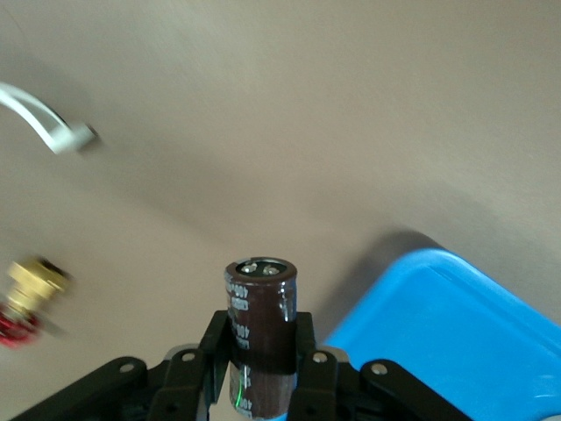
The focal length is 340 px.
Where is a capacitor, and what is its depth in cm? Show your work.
Position in the image: (259, 282)
Edges: (234, 338), (294, 338)
Size in the image = 294 - 234 = 60 px
True size ≈ 2.4 cm
Depth = focal length * true size / size in the image = 340 * 2.4 / 60 = 13.6 cm
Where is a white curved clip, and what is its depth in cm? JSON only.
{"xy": [61, 136], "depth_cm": 26.4}
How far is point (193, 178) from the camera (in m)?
0.29
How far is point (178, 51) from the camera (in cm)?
26.5
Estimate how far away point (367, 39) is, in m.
0.25
